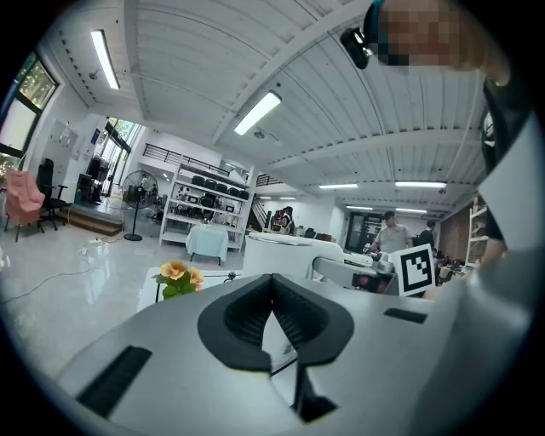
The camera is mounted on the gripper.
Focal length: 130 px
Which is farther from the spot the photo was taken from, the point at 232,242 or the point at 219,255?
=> point at 232,242
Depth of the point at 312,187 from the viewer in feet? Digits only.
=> 15.6
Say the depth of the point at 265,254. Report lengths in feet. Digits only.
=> 0.7
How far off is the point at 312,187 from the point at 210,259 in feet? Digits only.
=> 13.6
